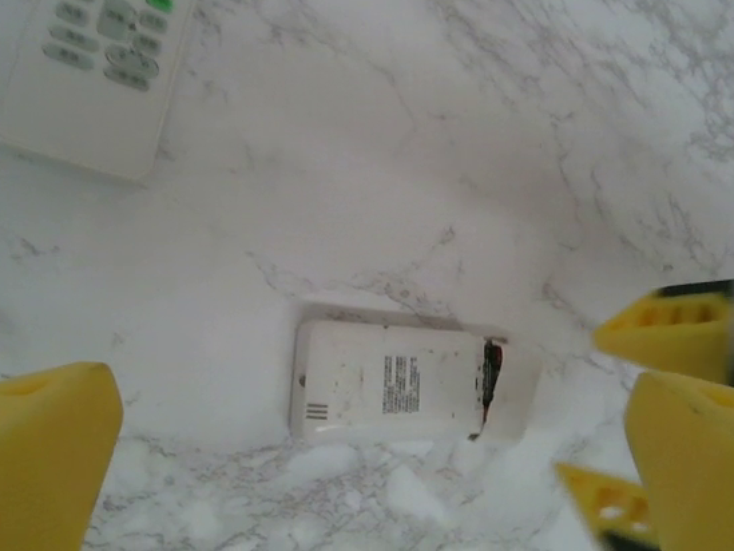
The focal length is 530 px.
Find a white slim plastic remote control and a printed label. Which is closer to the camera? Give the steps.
White slim plastic remote control: pixel (100, 43), depth: about 19.9 cm
Printed label: pixel (401, 387), depth: about 24.3 cm
Compare the depths: 19.9 < 24.3
Closer: white slim plastic remote control
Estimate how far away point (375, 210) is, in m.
0.273
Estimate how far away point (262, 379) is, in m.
0.227
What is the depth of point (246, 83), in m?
0.246
